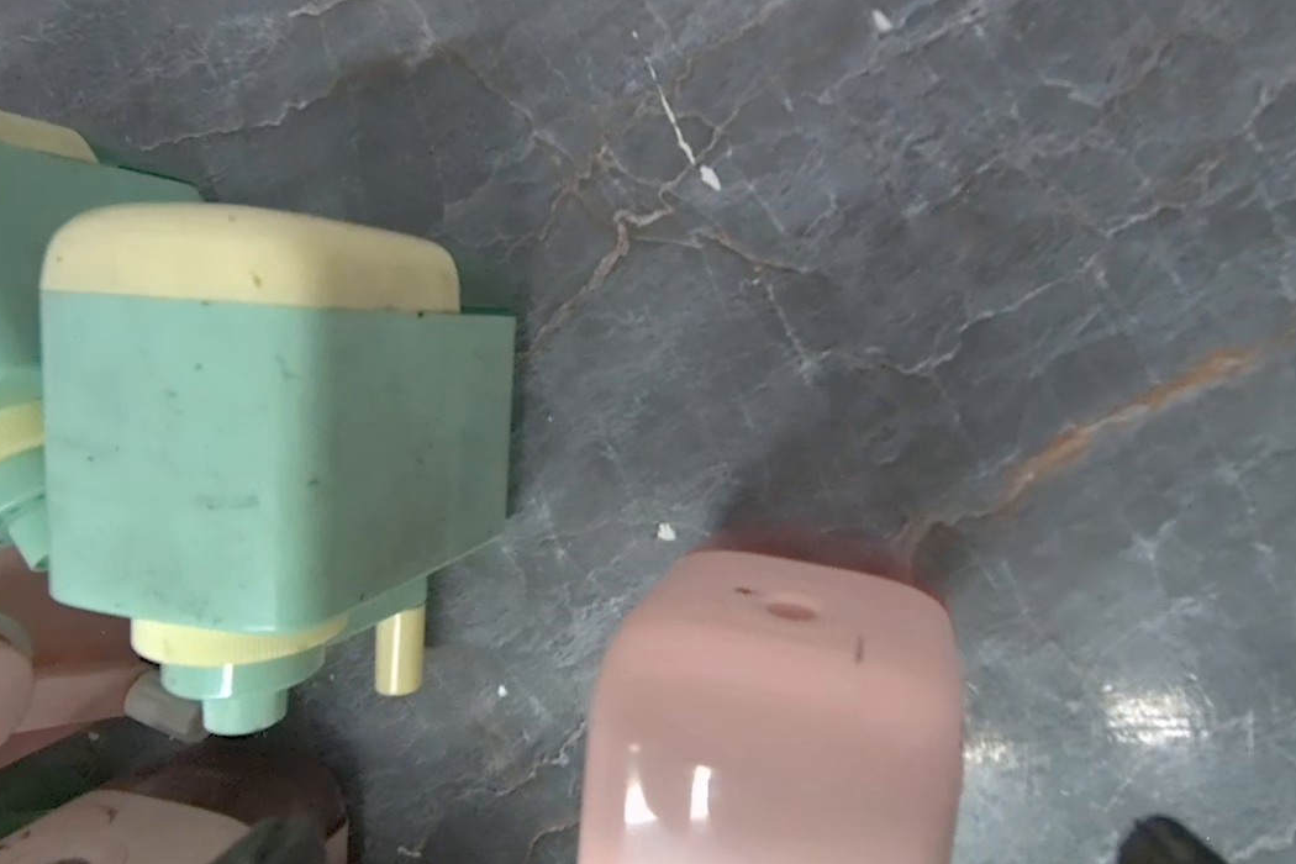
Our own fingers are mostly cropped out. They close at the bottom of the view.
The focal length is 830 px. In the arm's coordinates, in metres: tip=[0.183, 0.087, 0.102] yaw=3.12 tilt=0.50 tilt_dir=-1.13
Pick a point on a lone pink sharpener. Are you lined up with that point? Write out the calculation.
Lone pink sharpener: pixel (767, 806)
Spot straight below the gripper: (751, 791)
Error right in the image ≈ 0.002 m
Error up in the image ≈ -0.002 m
Image right, in the arm's axes = (cos(yaw), sin(yaw)) = (cos(3.12), sin(3.12)) = (-1.000, 0.022)
Image up, in the arm's axes = (-sin(yaw), cos(yaw)) = (-0.022, -1.000)
Move = error right · image right + error up · image up = 0.002 · (-1.000, 0.022) + (-0.002) · (-0.022, -1.000) = (-0.002, 0.002) m
Target = tip + move = (0.183, 0.087) + (-0.002, 0.002) = (0.181, 0.089) m
Distance to move = √((-0.002)² + 0.002²) = 0.003 m
Lined up (within 0.02 m)? 0.003 < 0.02, so yes
